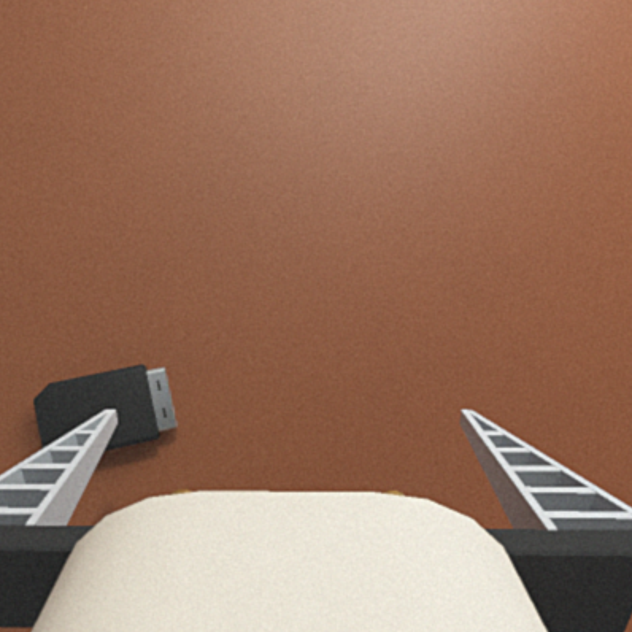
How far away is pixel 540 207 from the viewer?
21.5cm

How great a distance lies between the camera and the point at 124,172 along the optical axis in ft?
0.592

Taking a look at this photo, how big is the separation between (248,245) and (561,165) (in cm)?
13.4

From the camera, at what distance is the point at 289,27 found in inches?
7.95

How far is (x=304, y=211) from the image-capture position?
0.633 ft

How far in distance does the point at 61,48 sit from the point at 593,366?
237mm

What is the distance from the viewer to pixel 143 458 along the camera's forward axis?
0.168m

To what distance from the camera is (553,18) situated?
22.8cm

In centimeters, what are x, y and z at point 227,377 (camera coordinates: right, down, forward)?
(-3.3, 2.3, 17.8)

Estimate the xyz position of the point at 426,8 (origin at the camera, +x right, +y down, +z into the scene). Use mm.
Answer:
(42, -122, 216)

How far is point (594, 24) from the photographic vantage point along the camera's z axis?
0.232m

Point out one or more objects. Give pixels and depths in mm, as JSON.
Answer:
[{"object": "plug", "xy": [102, 391], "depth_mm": 160}]

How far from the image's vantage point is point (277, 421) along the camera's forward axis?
0.180m
